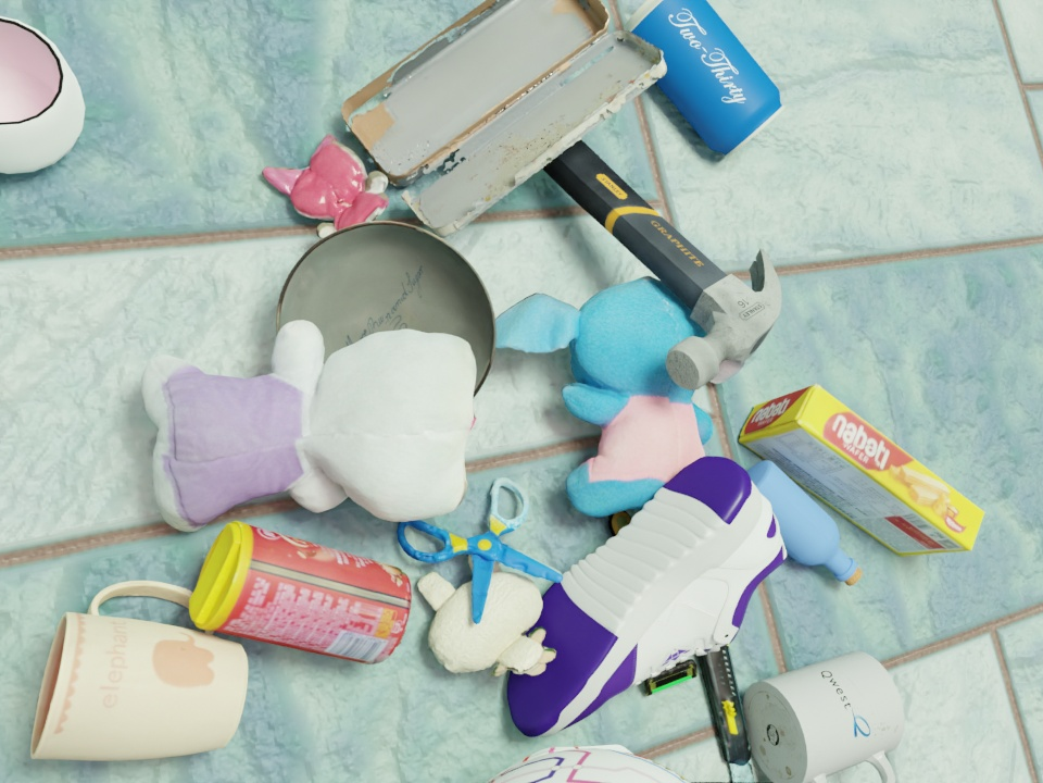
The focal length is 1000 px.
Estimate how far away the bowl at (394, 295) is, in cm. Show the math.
Endpoints: (281, 290), (494, 341)
True span ≈ 15.6 cm
Apparent span = √((494 - 281)² + (341 - 290)²) = 219 px
Depth = focal length × true span / apparent span = 1000 × 15.6 / 219 = 71.2 cm
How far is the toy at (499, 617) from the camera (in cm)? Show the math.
Endpoints: (419, 580), (555, 656)
True span ≈ 11.1 cm
Apparent span = √((555 - 419)² + (656 - 580)²) = 156 px
Depth = focal length × true span / apparent span = 1000 × 11.1 / 156 = 71.2 cm
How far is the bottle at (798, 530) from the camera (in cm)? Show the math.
Endpoints: (750, 468), (854, 583)
True span ≈ 13.2 cm
Apparent span = √((854 - 750)² + (583 - 468)²) = 155 px
Depth = focal length × true span / apparent span = 1000 × 13.2 / 155 = 85.2 cm
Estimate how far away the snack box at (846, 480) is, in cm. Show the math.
Endpoints: (762, 404), (969, 550)
True span ≈ 21.9 cm
Apparent span = √((969 - 762)² + (550 - 404)²) = 253 px
Depth = focal length × true span / apparent span = 1000 × 21.9 / 253 = 86.6 cm
